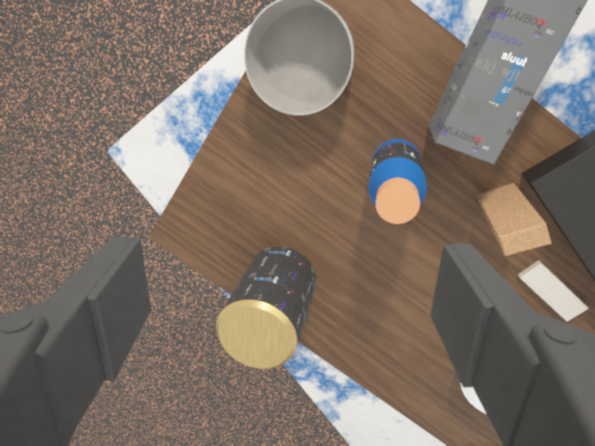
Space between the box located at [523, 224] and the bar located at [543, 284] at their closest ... 6.7 cm
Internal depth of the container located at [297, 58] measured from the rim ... 4.2 cm
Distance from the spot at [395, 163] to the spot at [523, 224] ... 10.3 cm
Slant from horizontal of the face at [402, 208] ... 0 deg
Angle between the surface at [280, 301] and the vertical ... 0 deg
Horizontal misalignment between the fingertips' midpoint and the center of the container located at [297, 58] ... 6.4 cm
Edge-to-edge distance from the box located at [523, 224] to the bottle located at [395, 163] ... 5.7 cm
